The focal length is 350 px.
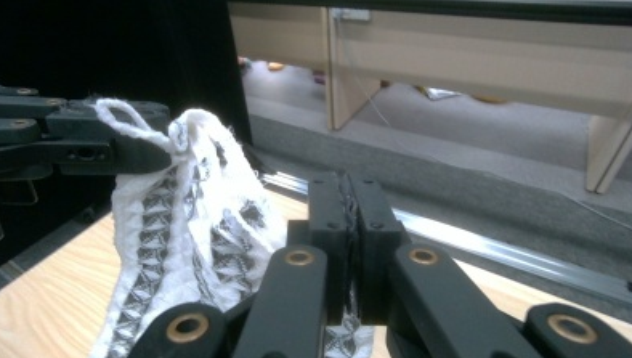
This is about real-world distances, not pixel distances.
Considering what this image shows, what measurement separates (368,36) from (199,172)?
5.080ft

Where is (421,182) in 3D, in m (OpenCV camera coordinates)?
(0.450, 0.013, 1.509)

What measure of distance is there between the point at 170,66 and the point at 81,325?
1170 millimetres

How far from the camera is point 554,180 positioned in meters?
1.448

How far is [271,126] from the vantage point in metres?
1.968

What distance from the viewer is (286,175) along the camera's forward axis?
5.176 ft

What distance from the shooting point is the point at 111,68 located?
1.190 meters

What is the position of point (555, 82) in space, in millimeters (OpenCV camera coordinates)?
(854, -343, 1252)

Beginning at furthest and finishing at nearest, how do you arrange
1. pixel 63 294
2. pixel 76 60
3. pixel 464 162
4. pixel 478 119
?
pixel 478 119, pixel 464 162, pixel 76 60, pixel 63 294

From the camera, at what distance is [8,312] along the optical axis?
0.439m

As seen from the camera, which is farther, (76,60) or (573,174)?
(573,174)

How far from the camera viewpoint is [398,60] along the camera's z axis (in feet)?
4.999

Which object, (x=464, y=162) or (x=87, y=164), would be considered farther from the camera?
(x=464, y=162)

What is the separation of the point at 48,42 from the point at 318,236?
1297 mm

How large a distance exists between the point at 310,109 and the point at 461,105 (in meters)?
0.854

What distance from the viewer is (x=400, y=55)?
150.5cm

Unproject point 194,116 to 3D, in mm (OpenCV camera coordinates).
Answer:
(-50, -26, 144)

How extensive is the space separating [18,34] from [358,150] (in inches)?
52.13

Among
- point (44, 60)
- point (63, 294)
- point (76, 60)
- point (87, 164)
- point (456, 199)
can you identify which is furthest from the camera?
point (456, 199)

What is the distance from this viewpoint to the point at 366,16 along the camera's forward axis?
1.473 metres

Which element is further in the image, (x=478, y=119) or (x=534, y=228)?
(x=478, y=119)

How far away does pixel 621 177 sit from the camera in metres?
1.433

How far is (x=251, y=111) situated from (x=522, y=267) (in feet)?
5.266
